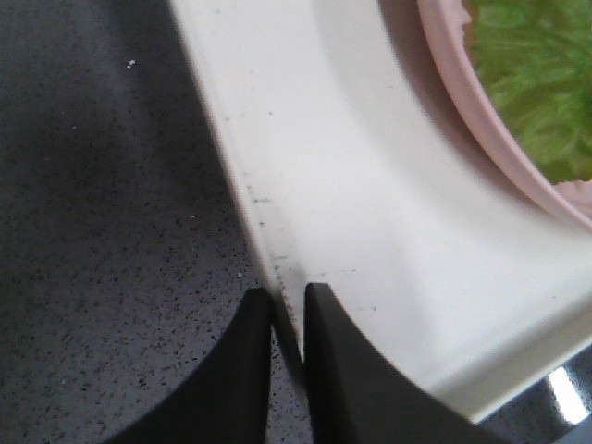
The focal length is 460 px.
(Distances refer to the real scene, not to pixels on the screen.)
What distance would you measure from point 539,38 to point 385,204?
0.283 ft

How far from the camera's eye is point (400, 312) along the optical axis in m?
0.147

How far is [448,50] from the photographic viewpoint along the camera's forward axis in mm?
149

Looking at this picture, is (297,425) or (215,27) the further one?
(297,425)

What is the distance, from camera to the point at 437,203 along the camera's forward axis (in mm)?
158

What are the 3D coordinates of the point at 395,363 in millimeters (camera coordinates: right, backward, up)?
(35, -146, -52)

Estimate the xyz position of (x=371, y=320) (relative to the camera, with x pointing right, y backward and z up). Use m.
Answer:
(0.027, -0.144, -0.038)

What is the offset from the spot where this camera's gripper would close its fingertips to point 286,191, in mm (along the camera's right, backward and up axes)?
(0, -19, 33)

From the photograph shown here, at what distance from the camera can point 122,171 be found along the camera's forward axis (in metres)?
0.257

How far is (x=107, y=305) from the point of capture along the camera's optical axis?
9.18 inches

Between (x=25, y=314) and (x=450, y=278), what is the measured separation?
196mm

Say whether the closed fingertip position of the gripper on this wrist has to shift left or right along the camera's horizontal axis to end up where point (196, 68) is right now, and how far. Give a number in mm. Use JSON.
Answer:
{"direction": "left", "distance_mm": 28}

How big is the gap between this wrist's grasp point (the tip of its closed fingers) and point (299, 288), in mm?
14

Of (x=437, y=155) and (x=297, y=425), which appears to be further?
(x=297, y=425)

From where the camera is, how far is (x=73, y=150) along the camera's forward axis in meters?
0.254

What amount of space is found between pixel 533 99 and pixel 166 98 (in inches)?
7.87

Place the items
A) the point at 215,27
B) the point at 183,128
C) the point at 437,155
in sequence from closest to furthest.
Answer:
the point at 215,27, the point at 437,155, the point at 183,128

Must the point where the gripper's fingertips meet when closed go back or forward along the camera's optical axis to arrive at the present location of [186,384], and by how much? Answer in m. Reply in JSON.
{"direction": "back", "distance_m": 0.048}

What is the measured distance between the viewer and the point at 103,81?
0.890 feet

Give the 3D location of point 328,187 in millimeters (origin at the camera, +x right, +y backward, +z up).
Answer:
(14, -144, 5)

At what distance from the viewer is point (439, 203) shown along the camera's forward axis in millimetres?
158

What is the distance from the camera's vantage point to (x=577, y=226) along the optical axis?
16.2cm

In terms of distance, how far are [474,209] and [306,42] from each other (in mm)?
83

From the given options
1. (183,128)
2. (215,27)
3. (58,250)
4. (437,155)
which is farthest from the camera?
(183,128)

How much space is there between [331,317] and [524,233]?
10.9 centimetres

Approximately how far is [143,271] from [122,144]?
2.94 inches

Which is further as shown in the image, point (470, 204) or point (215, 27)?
point (470, 204)
